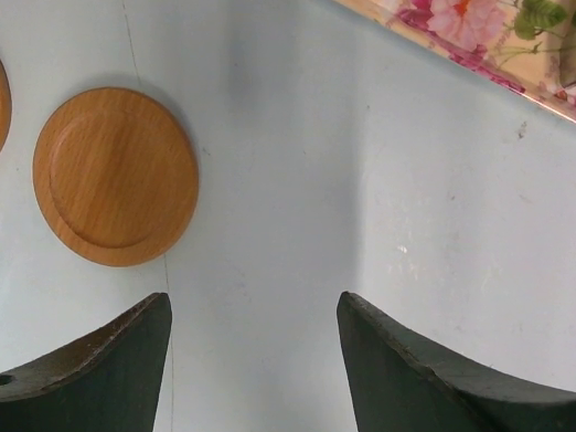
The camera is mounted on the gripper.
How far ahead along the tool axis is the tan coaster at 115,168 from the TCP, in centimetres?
Close to 8.9 centimetres.
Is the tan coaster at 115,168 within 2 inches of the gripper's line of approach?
no
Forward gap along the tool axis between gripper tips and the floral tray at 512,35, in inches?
3.9 inches ahead.
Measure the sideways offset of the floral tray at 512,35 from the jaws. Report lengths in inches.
That's 4.2 inches right.
